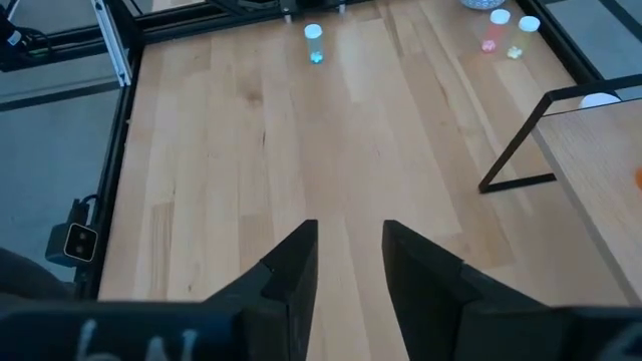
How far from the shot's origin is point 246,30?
2.066 ft

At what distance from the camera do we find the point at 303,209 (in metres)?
0.434

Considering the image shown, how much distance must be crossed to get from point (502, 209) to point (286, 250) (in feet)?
1.321

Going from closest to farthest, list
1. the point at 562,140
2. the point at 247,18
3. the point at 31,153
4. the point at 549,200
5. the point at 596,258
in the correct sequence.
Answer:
the point at 562,140 → the point at 596,258 → the point at 549,200 → the point at 247,18 → the point at 31,153

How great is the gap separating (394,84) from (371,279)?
31.0 cm

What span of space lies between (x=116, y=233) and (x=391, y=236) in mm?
473

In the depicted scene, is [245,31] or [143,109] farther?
[245,31]

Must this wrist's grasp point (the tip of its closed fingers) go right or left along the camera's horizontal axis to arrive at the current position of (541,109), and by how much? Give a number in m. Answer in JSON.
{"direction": "right", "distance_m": 0.182}

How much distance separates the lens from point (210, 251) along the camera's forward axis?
0.421 meters

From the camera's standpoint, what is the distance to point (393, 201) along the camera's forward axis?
42.5 cm

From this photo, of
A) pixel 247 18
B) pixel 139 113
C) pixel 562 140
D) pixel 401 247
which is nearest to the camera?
pixel 401 247

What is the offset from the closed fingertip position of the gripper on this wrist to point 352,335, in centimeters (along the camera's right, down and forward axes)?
(2.6, 15.3, 24.5)

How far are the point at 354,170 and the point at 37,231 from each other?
1.271m

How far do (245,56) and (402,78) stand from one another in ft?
0.944

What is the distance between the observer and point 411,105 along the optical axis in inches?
19.54

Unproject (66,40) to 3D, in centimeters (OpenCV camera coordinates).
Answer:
(-50.9, -28.1, 64.3)

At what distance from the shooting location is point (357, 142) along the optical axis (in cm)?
47.6

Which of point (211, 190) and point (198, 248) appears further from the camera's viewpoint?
point (211, 190)

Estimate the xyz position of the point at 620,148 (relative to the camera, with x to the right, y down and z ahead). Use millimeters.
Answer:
(254, -26, 269)

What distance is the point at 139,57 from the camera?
24.78 inches

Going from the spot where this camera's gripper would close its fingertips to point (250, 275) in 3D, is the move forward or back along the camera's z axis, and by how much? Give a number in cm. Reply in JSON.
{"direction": "back", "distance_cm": 4.3}

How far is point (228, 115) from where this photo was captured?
0.529 meters

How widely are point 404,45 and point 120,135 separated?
507 mm

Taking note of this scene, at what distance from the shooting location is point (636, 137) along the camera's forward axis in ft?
0.890

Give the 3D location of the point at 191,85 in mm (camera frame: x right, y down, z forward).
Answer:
(-228, -168, 574)

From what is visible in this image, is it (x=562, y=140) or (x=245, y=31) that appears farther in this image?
(x=245, y=31)

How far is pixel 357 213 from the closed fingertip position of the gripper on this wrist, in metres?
0.317
